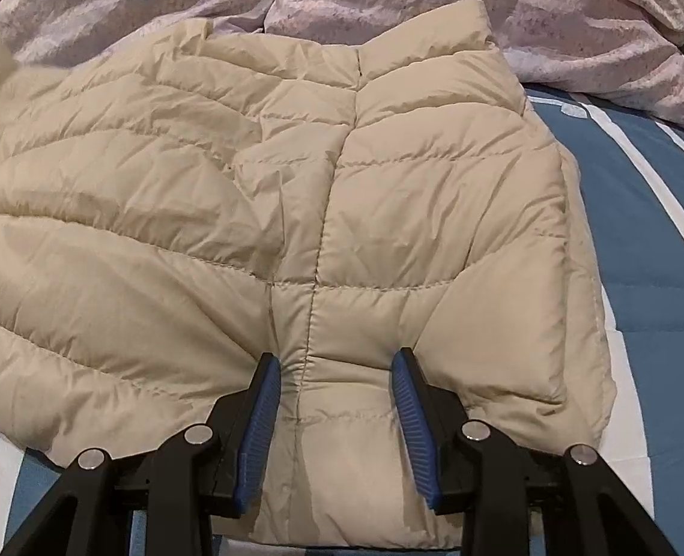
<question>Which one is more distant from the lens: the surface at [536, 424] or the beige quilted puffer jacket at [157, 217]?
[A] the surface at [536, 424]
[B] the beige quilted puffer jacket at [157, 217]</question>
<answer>[B] the beige quilted puffer jacket at [157, 217]</answer>
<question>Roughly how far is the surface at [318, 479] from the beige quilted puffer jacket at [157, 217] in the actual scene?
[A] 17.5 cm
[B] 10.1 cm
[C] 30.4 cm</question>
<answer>[B] 10.1 cm</answer>
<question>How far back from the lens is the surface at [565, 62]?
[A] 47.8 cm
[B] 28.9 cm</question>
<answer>[B] 28.9 cm</answer>
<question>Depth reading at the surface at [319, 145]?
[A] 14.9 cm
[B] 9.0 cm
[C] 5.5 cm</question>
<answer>[A] 14.9 cm</answer>
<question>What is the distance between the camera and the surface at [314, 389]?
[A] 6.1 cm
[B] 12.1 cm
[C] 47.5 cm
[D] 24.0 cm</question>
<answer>[B] 12.1 cm</answer>
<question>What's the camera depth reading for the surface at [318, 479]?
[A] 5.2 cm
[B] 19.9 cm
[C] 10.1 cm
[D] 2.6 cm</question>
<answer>[C] 10.1 cm</answer>
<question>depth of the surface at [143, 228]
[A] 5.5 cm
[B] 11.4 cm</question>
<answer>[B] 11.4 cm</answer>
